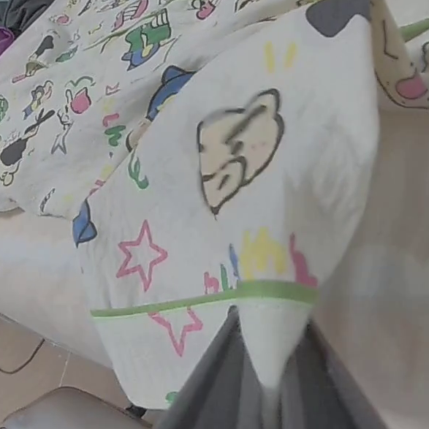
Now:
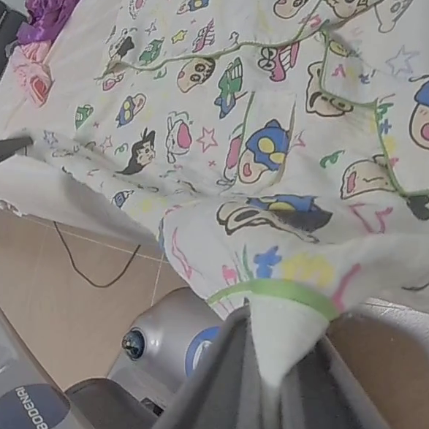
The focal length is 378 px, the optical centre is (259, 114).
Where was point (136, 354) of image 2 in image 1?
out of view
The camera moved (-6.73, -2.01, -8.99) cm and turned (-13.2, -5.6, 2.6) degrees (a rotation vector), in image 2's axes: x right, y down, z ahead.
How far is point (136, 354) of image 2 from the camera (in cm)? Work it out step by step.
Match in image 1: out of view, so can't triangulate
Estimated depth ≈ 49.2 cm
